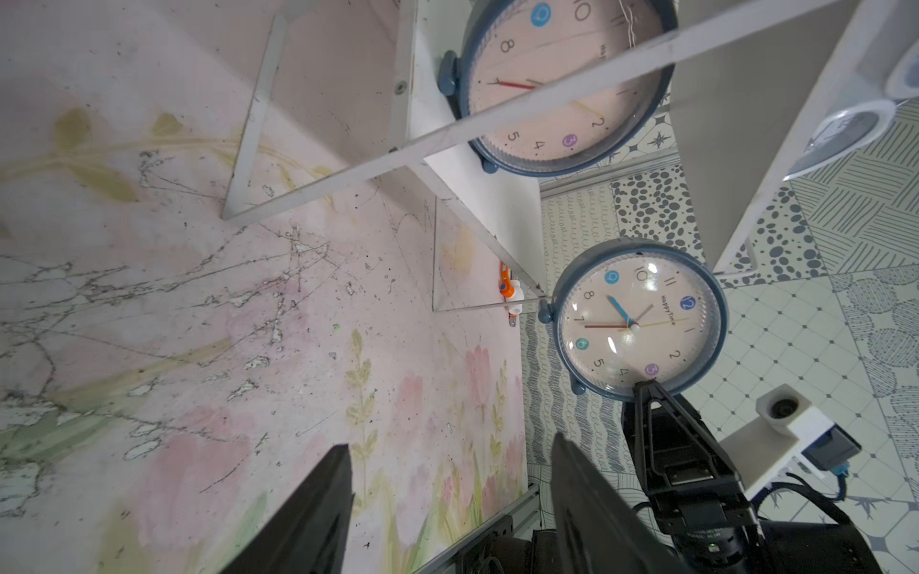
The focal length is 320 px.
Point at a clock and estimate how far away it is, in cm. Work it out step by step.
Position in the image: (636, 312)
Endpoints: (603, 243), (671, 393)
Span in pixels = √((671 − 603)² + (393 − 243)²) = 165 px
Actual span ≈ 12.7 cm
Distance from the camera = focal length × actual span / span in pixels = 320 × 12.7 / 165 = 24.6 cm
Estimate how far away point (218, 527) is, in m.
0.204
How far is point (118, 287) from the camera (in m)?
0.178
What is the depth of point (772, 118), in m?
0.160
